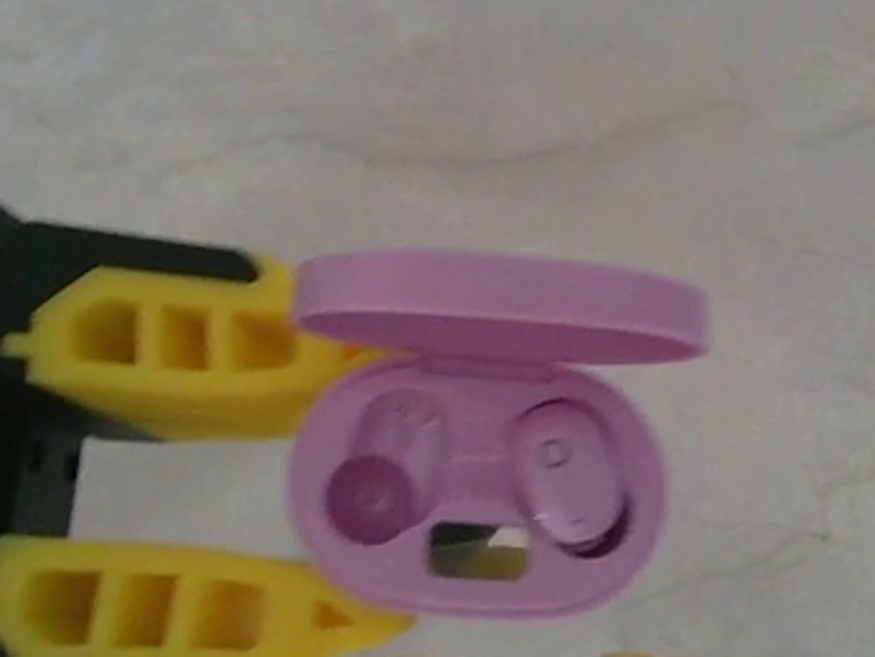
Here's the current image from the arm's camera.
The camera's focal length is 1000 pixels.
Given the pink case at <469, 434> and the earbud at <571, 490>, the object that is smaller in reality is the earbud.
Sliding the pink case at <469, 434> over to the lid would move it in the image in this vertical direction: up.
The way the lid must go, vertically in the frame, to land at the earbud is down.
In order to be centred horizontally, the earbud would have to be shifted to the left.
